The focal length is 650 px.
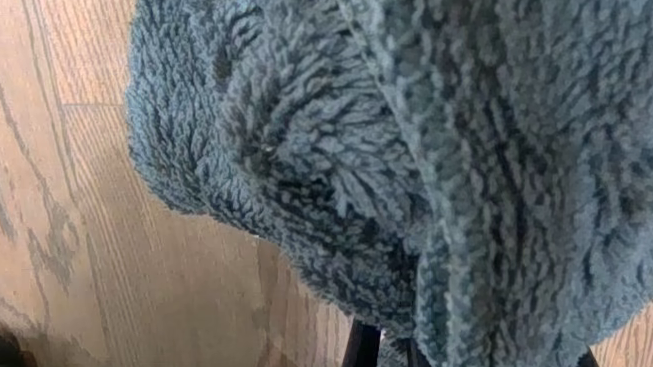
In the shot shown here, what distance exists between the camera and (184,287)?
1.643ft

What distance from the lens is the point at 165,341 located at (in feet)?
1.70

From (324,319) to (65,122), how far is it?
9.08 inches

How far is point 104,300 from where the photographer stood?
0.52 meters

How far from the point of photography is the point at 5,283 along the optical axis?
0.52 m

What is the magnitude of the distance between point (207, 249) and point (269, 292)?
56mm

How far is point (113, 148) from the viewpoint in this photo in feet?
1.55

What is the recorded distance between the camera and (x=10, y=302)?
526mm

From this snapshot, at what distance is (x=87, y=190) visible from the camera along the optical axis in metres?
0.48

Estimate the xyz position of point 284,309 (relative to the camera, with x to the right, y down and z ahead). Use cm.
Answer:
(-3.1, 9.8, 49.6)

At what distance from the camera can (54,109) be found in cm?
46.8

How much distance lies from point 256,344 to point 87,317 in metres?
0.13

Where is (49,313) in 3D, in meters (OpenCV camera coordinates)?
(-0.216, 0.104, 0.525)

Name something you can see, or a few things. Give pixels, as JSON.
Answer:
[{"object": "cloth", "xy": [478, 112]}]

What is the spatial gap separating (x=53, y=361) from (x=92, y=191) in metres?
0.16
